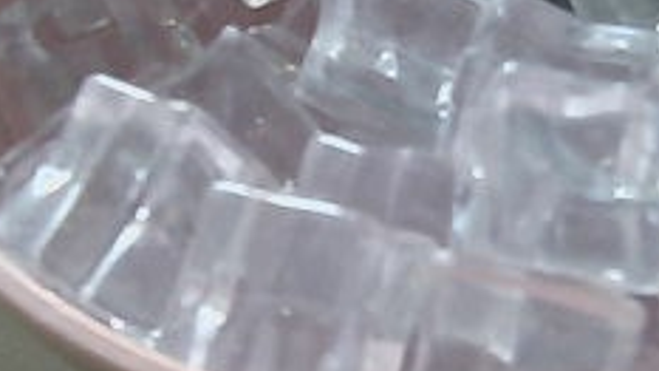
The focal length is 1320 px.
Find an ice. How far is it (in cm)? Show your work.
Location: (298, 290)
Edge pixels: (185, 264), (411, 331)
Size in the image = sqrt((411 - 185)**2 + (331 - 264)**2) = 236 px
Physical size ~ 3.4 cm
Distance from the camera = focal length * physical size / size in the image = 1320 * 3.4 / 236 = 19.0 cm
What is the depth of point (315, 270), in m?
0.187
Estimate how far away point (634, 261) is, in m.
0.186
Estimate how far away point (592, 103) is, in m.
0.196
